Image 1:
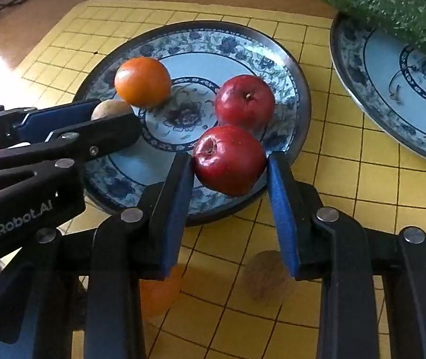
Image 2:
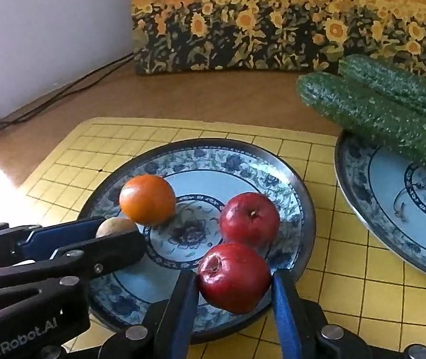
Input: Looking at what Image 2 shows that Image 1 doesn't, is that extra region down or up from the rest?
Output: up
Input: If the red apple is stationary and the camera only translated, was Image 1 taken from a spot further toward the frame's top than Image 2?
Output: no
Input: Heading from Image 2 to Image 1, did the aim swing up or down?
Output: down
